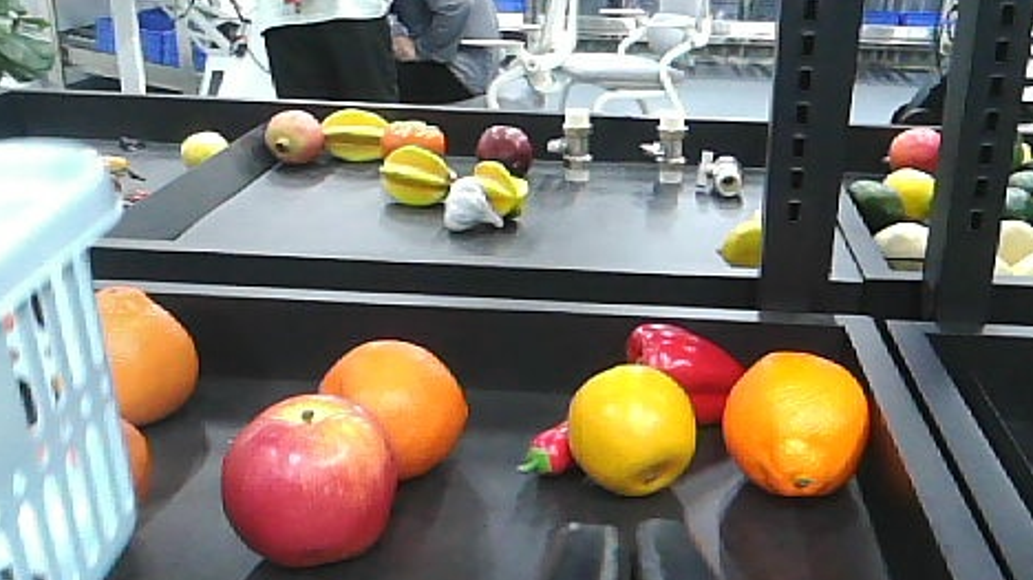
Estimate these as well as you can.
Compared with the spot now at the image centre, does the basket at column 23, row 466 slip out of the picture earlier or later when the camera turns left?
Options: earlier | later
Answer: later
With focus locked on the dark red apple, does the lemon sit behind the focus or in front of the focus?
Options: in front of the focus | behind the focus
Answer: in front of the focus
Would `dist(the lemon) > dist(the dark red apple)` evaluate to true, with dist measured from the camera?
Options: yes | no
Answer: no
Suppose the basket at column 23, row 466 moved straight down the image without any sideways drift. Would it end up in the left half of the frame?
Options: no | yes
Answer: yes
